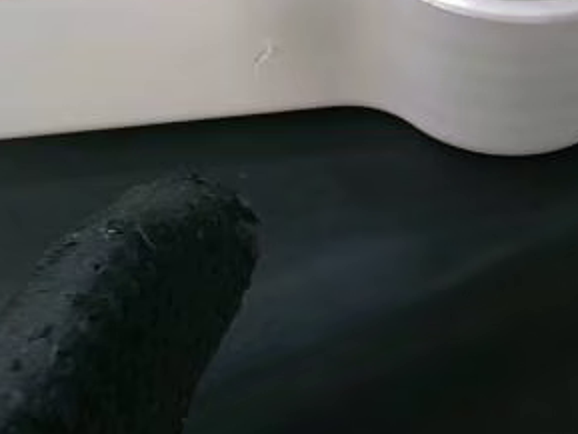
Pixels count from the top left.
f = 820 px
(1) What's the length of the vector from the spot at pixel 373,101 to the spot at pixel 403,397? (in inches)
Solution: 2.4
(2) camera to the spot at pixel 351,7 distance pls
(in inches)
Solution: 6.2
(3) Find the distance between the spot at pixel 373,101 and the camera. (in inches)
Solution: 6.8
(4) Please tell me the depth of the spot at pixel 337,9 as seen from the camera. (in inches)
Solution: 6.2
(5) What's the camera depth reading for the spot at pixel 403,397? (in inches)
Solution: 5.9
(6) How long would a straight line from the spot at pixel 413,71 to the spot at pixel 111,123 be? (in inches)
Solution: 2.5
